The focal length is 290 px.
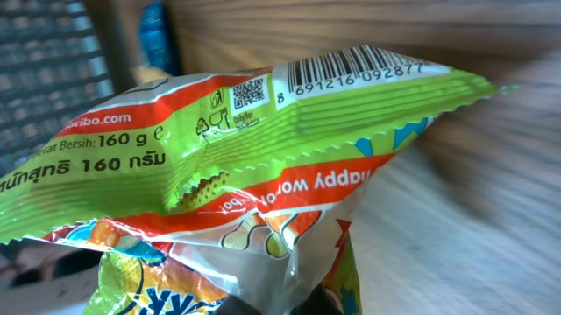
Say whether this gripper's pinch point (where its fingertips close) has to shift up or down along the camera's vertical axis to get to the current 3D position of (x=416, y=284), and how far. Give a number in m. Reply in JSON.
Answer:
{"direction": "down", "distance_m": 0.042}

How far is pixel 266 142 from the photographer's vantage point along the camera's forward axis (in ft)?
0.259

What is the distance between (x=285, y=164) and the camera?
2.97 inches

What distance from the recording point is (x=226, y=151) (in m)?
0.083

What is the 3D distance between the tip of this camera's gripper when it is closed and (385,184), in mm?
92

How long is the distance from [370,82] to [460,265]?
0.117 metres

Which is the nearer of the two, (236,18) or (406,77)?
(406,77)

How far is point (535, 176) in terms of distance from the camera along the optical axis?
10.5cm

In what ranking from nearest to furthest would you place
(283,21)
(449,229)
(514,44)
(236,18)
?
1. (514,44)
2. (449,229)
3. (283,21)
4. (236,18)

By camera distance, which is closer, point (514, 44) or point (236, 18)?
point (514, 44)

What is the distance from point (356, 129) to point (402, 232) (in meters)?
0.113

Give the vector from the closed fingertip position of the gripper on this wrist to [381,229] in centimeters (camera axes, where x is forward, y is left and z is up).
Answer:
(8.0, -6.4, -1.1)

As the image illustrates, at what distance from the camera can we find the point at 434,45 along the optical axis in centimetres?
11.7

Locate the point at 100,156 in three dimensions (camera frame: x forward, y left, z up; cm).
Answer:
(8.5, 5.3, 0.0)

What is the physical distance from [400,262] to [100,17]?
50.5 cm

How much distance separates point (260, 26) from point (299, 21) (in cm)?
4.0

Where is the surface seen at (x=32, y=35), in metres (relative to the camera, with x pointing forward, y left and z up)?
(0.374, 0.325, 0.161)

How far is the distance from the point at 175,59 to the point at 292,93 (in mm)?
274

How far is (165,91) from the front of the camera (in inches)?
3.77

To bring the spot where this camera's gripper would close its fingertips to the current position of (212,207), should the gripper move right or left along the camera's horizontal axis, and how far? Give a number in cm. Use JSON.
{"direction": "left", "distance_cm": 1.9}

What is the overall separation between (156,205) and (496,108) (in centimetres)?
12.6

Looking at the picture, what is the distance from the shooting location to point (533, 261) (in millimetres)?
115

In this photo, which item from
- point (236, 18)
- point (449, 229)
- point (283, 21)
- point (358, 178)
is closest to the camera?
point (358, 178)

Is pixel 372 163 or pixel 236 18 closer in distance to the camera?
pixel 372 163

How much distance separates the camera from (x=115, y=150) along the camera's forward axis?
86 millimetres

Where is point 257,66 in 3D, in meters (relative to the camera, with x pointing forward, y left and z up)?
(0.219, 0.016, 0.069)

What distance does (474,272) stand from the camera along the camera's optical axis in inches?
5.37
